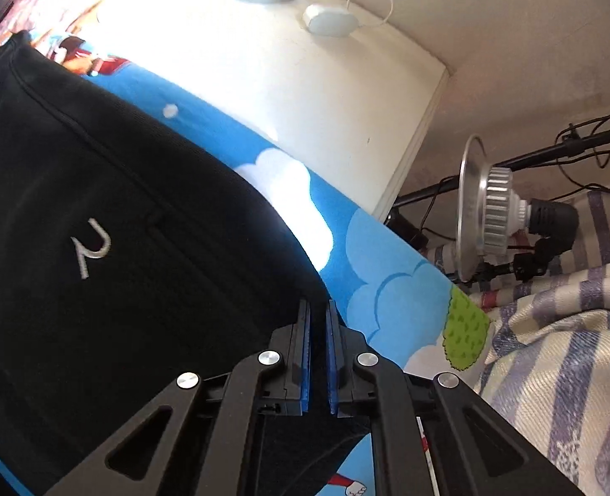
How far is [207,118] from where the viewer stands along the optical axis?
6.38 inches

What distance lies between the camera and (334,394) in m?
0.067

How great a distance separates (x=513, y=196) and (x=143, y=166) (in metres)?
0.343

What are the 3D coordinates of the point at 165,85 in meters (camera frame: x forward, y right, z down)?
(0.155, -0.114, -0.129)

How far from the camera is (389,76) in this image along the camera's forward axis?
0.268 metres

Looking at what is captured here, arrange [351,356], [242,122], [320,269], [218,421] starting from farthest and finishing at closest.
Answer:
1. [242,122]
2. [320,269]
3. [351,356]
4. [218,421]

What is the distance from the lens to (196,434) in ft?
0.174

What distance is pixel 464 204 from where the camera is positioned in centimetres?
22.2

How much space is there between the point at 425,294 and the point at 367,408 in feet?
0.495

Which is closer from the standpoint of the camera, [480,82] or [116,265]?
[116,265]

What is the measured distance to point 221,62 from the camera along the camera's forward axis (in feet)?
0.649

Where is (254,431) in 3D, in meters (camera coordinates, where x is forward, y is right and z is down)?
(0.051, -0.013, 0.045)

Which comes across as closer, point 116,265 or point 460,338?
point 116,265

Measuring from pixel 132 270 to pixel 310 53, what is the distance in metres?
0.284

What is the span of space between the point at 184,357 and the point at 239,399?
7.7cm

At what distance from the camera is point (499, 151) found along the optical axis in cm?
41.4

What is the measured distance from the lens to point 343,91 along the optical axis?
9.45 inches
